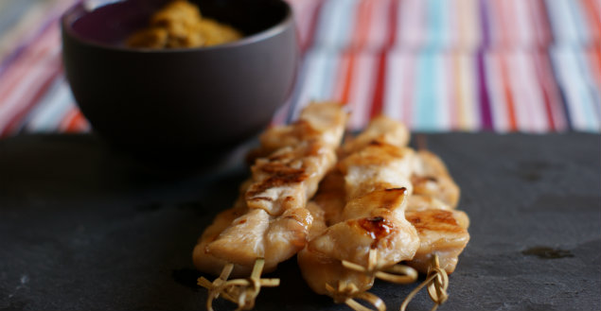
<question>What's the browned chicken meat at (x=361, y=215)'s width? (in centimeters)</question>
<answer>Close to 3.7 centimetres.</answer>
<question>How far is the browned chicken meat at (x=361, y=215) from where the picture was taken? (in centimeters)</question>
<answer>It's 34.1 centimetres away.</answer>
